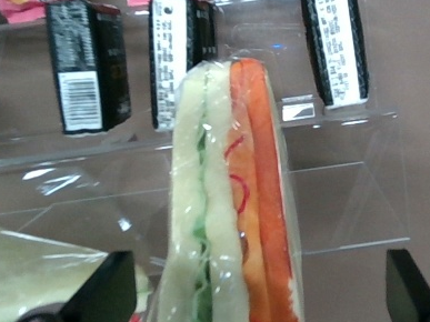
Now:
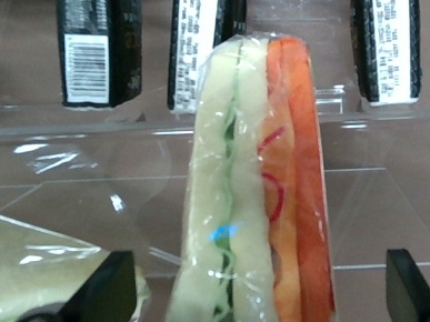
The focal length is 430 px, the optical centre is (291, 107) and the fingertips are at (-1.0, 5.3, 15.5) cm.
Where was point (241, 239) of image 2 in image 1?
[214, 229]
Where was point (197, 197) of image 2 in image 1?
[177, 198]
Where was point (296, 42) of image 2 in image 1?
[253, 62]
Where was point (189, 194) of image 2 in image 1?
[171, 197]
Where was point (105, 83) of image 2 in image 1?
[97, 112]
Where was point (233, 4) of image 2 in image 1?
[201, 34]
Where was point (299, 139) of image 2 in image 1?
[258, 144]
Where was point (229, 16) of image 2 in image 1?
[198, 44]
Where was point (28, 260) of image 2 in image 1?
[45, 267]
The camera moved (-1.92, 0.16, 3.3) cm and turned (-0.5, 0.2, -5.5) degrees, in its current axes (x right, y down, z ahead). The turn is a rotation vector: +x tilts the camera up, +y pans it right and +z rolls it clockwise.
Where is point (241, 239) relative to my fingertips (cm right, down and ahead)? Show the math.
Match in image 1: (214, 229)
Lens distortion: small
With the camera's turn undone = (214, 229) rotated by (0.5, -0.2, 5.5) degrees = (201, 217)
Disparity in x = 201 − 241 = -40 px
Pixels from centre = 201 − 291 = -90 px
Depth = (focal length × move right − pixels from centre × move ahead) ÷ disparity = (430 × (-1.92) − (-90) × 3.3) ÷ (-40) = (-825.6 − (-297)) ÷ (-40) = -528.6 ÷ (-40) = 13.2 cm
Right of the camera = (x − centre x) × depth ÷ focal length = (241 − 291) × 13.2 ÷ 430 = -1.5 cm
Down from the camera = (y − centre y) × depth ÷ focal length = (239 − 107) × 13.2 ÷ 430 = 4.1 cm
From the fingertips = (right, down, depth) − fingertips = (-1.5, 4.1, 13.2) − (-1.0, 5.3, 15.5) = (-0.5, -1.2, -2.3) cm
Between the fingers? maybe
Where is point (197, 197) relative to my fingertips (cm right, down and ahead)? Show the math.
Match in image 1: (177, 198)
Lens distortion: small
With the camera's turn undone = (177, 198) rotated by (0.5, -0.2, 5.5) degrees = (168, 183)
Disparity in x = 168 − 197 = -29 px
Pixels from centre = 168 − 291 = -123 px
Depth = (focal length × move right − pixels from centre × move ahead) ÷ disparity = (430 × (-1.92) − (-123) × 3.3) ÷ (-29) = (-825.6 − (-405.9)) ÷ (-29) = -419.7 ÷ (-29) = 14.5 cm
Right of the camera = (x − centre x) × depth ÷ focal length = (197 − 291) × 14.5 ÷ 430 = -3.2 cm
Down from the camera = (y − centre y) × depth ÷ focal length = (197 − 107) × 14.5 ÷ 430 = 3.0 cm
From the fingertips = (right, down, depth) − fingertips = (-3.2, 3.0, 14.5) − (-1.0, 5.3, 15.5) = (-2.2, -2.3, -1.0) cm
Between the fingers? no
